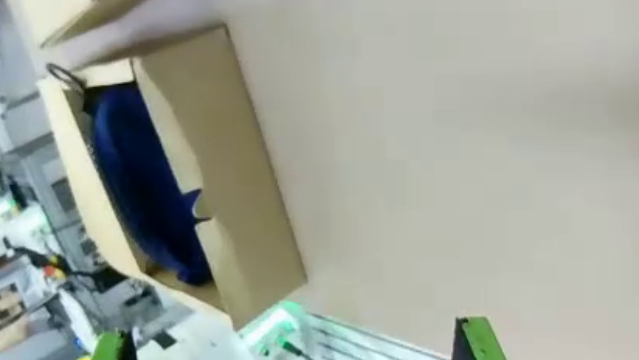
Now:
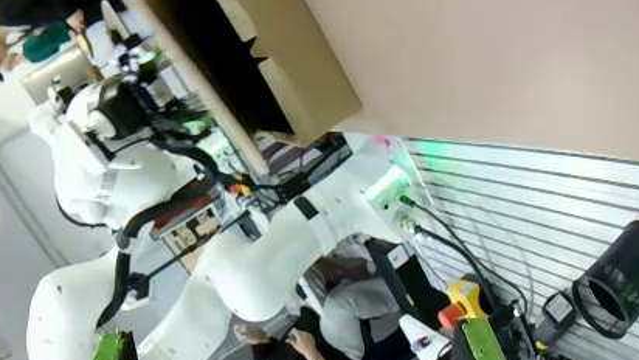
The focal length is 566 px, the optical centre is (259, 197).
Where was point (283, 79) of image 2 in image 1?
[226, 250]
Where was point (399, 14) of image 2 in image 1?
[443, 216]
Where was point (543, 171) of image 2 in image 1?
hidden
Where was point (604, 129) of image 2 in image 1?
out of view
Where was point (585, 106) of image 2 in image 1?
out of view
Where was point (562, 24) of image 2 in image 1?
out of view
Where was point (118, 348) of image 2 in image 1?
on the gripper
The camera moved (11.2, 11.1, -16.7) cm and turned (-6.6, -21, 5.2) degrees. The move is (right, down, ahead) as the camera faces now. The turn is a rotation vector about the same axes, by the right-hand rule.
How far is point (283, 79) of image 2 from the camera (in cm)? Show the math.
In image 1: (226, 250)
Lens distortion: small
Without the rotation = (226, 250) rotated by (6.6, 21, -5.2) degrees = (441, 178)
Disparity in x = 441 - 283 = 158 px
Pixels from centre = 441 - 259 = 182 px
Depth = (focal length × move right - pixels from centre × move ahead) / disparity = (566 × 11.2 - 182 × (-16.7)) / 158 = (6339.2 - (-3039.4)) / 158 = 9378.6 / 158 = 59.4 cm
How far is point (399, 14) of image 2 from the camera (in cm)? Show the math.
In image 1: (443, 216)
Lens distortion: too large to triangulate
Depth by eye ≈ 44.2 cm
